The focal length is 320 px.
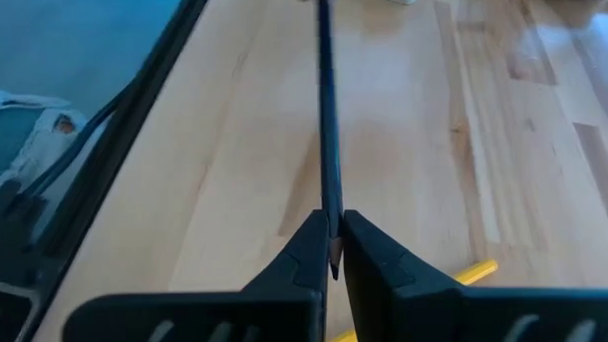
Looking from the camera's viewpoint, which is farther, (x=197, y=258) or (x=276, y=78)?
(x=276, y=78)

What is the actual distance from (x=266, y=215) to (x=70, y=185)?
11.1 centimetres

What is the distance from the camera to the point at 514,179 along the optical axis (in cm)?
21.5

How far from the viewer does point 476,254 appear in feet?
0.609

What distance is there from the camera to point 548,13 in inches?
12.75

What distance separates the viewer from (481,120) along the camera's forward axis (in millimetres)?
240

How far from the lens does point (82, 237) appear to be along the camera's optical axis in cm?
16.9

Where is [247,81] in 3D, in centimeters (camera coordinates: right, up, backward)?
(-4.1, 6.6, -23.6)

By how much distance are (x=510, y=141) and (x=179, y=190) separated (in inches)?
9.05

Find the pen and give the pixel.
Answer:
(327, 119)

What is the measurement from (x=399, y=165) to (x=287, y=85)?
0.324 ft

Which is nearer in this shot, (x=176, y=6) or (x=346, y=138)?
(x=346, y=138)

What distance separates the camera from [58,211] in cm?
17.2

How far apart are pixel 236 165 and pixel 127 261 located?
0.079 m

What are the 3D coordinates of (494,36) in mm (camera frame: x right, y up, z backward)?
(177, 125, -295)

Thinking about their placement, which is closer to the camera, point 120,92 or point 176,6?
point 120,92

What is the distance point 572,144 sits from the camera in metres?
0.237

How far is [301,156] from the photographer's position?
0.208 meters
